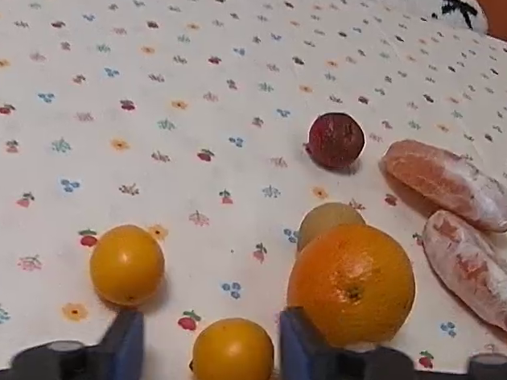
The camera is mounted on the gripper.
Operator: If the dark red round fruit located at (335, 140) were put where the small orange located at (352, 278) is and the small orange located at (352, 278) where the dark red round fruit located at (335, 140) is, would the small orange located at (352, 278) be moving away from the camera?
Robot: yes
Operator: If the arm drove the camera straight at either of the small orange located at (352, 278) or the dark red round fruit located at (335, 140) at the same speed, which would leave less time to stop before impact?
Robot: the small orange
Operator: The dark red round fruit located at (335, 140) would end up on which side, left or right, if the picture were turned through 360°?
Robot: right
